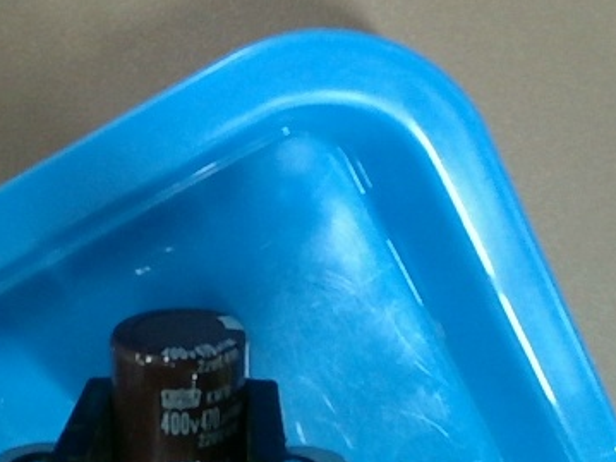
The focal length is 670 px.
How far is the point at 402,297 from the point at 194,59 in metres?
0.08

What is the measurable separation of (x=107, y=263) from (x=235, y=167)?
0.127ft

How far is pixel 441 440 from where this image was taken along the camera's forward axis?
18.6 cm

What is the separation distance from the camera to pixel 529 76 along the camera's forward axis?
0.533 ft

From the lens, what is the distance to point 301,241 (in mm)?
163

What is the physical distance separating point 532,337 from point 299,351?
0.183 ft

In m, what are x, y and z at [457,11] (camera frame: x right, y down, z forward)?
(0.034, -0.050, 0.155)

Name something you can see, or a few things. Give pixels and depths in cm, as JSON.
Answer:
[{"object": "capacitor", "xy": [181, 437], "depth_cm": 13.1}]

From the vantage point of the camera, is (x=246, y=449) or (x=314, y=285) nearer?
(x=246, y=449)

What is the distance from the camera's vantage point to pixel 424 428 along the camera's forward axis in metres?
0.18

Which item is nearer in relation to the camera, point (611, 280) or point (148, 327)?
point (148, 327)

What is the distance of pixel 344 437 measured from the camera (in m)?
0.18

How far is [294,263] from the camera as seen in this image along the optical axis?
164 millimetres

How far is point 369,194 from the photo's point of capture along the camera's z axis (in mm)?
160

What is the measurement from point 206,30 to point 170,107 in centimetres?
3.6

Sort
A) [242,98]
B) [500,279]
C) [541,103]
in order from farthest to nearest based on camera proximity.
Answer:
[541,103]
[500,279]
[242,98]

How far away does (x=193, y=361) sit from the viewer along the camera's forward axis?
12.9cm

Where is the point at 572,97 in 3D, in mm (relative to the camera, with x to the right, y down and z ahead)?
(62, -32, 166)
